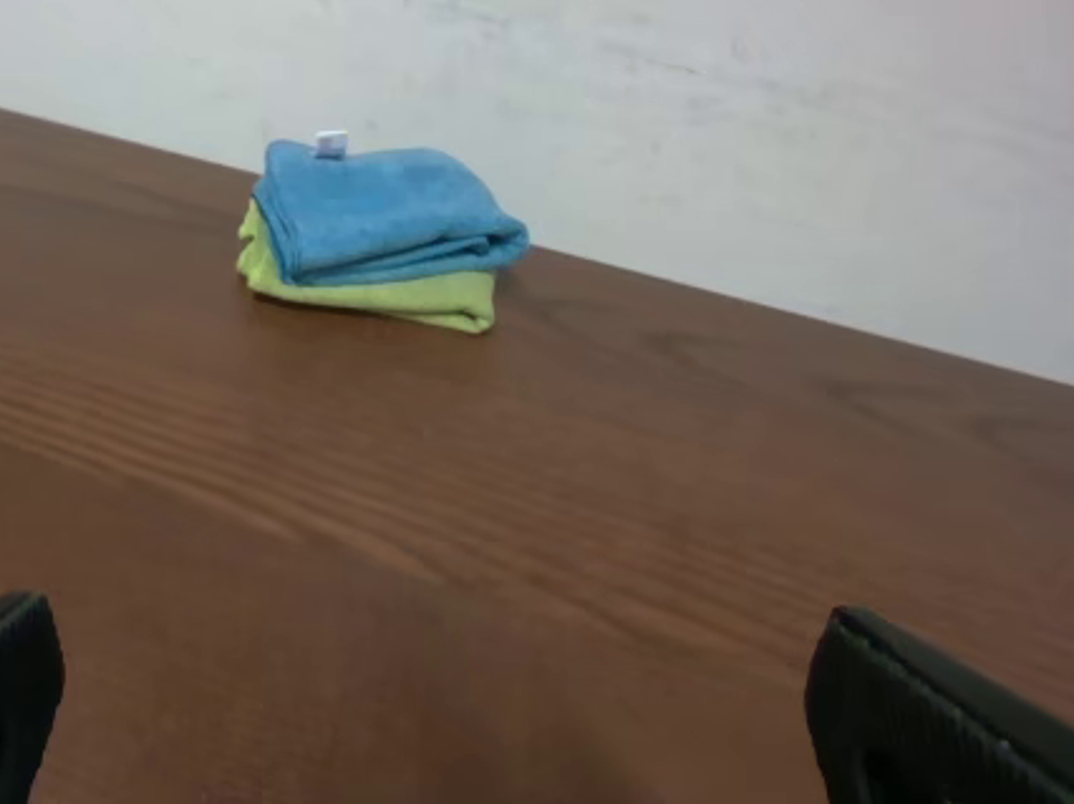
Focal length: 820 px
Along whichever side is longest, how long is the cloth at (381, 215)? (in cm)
14.8
